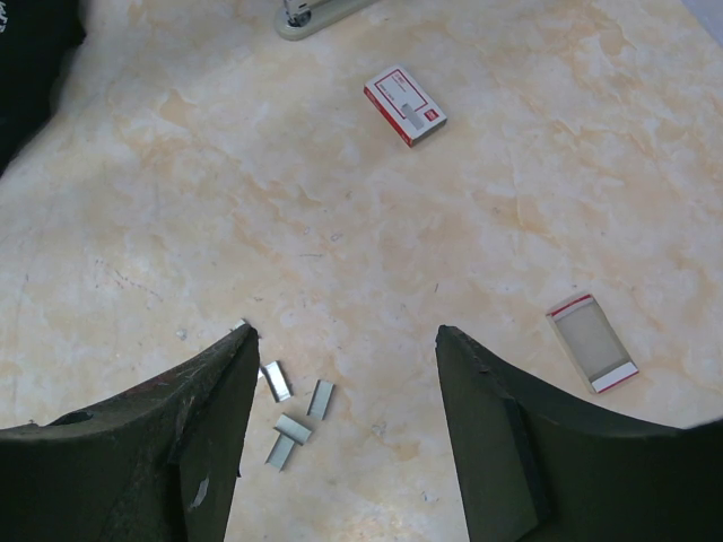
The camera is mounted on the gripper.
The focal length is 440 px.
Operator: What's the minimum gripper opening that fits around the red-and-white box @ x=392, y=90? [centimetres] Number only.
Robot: 4.0
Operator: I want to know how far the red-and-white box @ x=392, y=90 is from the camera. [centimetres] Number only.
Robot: 37.9
